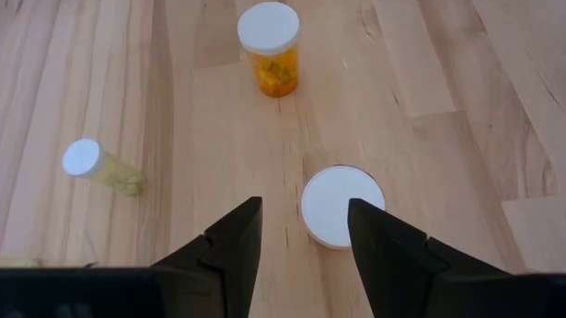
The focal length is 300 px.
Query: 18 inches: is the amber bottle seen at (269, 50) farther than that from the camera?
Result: No
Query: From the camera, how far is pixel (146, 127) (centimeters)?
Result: About 27.1 centimeters.
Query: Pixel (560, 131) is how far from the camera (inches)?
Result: Depth: 9.2 inches.
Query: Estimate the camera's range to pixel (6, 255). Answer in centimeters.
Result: It's roughly 23.8 centimeters from the lens.
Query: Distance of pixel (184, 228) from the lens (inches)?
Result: That's 9.2 inches.
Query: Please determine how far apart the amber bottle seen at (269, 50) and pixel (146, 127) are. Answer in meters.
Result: My estimate is 0.139 meters.
